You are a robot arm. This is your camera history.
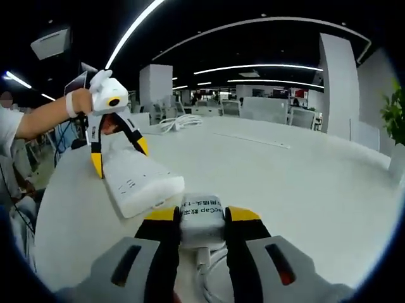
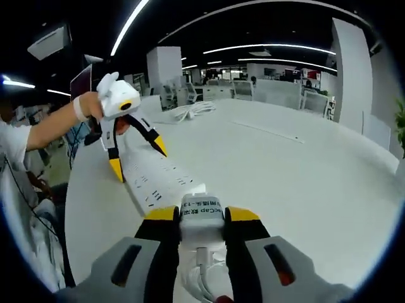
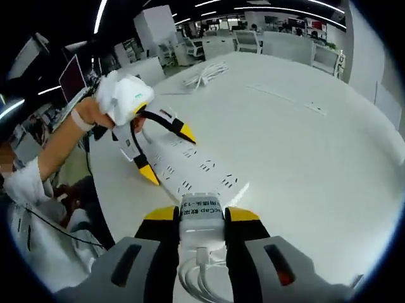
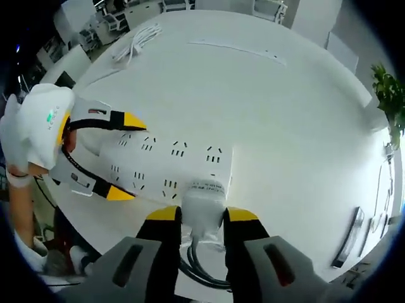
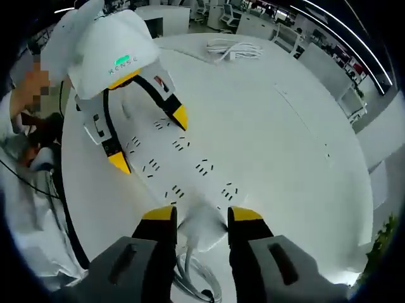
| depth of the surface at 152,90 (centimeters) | 13.9 |
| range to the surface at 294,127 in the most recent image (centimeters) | 26.8 |
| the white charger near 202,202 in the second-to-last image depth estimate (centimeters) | 10.3 |
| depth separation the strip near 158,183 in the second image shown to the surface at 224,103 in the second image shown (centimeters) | 66.8 |
